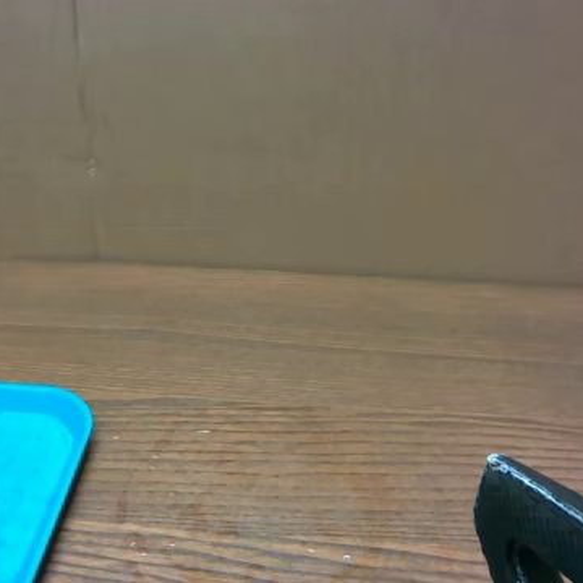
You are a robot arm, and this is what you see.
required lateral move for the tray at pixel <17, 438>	Left
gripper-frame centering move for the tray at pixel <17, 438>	Left: 14.2 centimeters, then down: 17.0 centimeters
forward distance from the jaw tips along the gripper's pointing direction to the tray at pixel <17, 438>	21.1 centimeters
